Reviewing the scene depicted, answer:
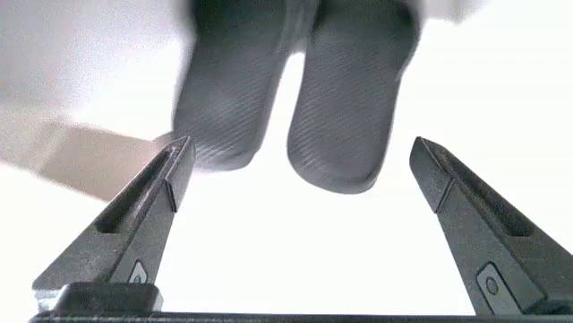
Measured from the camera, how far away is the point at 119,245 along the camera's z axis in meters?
0.069

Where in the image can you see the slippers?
(345, 108)

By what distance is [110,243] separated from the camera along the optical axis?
69mm
